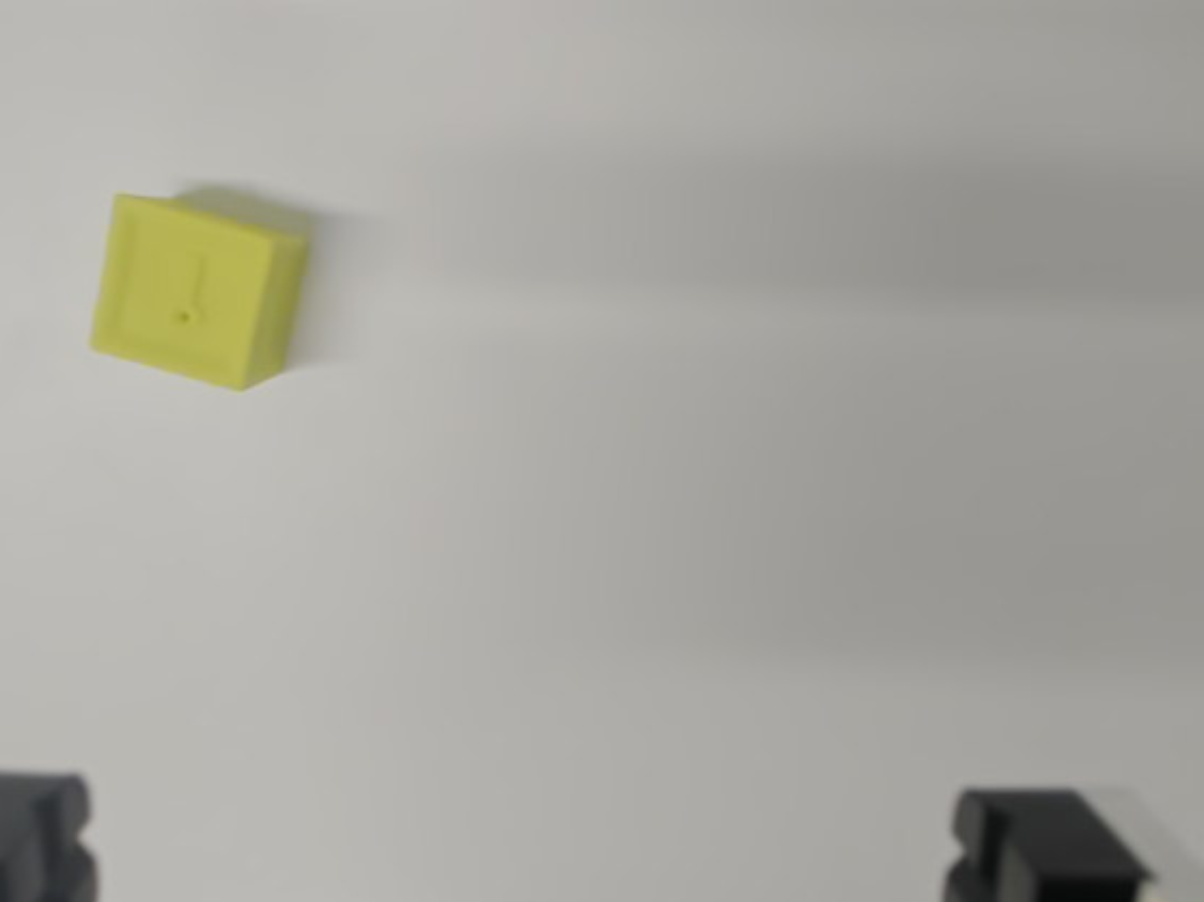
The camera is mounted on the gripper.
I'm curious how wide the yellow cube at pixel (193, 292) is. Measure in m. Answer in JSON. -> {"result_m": 0.068}
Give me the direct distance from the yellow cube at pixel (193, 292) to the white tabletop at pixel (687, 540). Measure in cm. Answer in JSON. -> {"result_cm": 21.1}
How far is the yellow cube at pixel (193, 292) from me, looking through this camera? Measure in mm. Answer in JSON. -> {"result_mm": 379}
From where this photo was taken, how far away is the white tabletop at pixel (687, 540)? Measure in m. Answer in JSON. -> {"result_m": 0.449}
